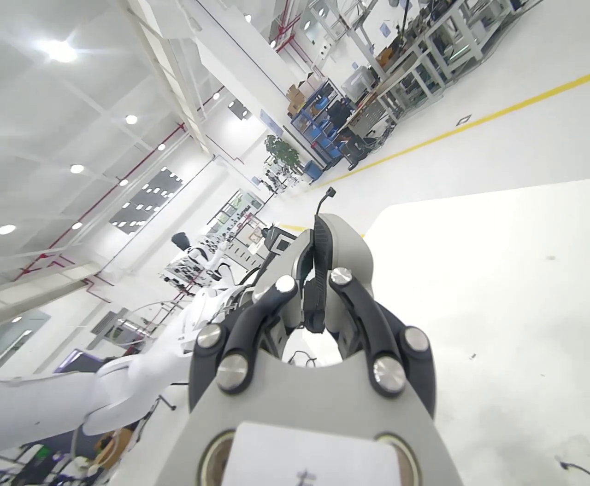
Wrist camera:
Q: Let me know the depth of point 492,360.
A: 0.31 metres
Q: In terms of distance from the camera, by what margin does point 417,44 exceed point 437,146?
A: 0.81 metres
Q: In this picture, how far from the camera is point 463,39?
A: 2.89 metres
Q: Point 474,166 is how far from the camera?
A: 1.65 metres
